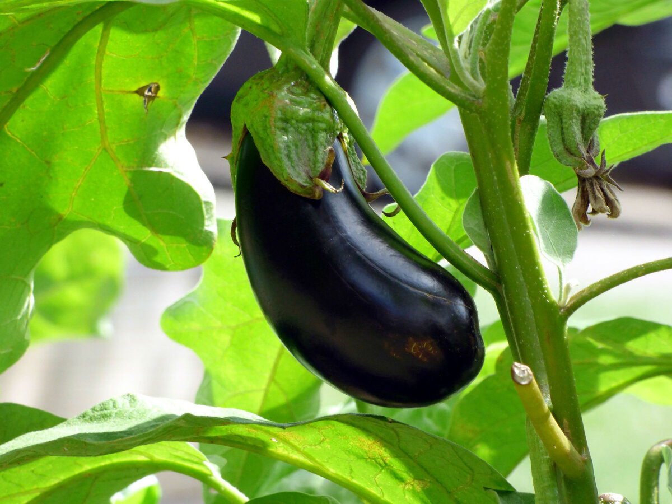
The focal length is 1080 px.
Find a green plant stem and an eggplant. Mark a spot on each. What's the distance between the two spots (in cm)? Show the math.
Green plant stem: at (392, 177), depth ≈ 44.7 cm
Eggplant: at (353, 291), depth ≈ 44.7 cm
Offset in the image plane ≈ 5.0 cm
Depth offset = 44.7 - 44.7 = 0.0 cm
Straight-line distance = √(offset in the image plane² + depth offset²) = √(5.0² + 0.0²) = 5.0 cm
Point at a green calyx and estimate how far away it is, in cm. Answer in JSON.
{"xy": [289, 130], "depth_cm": 46.5}
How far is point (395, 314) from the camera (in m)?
0.446
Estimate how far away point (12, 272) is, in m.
0.592
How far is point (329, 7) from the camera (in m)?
0.471
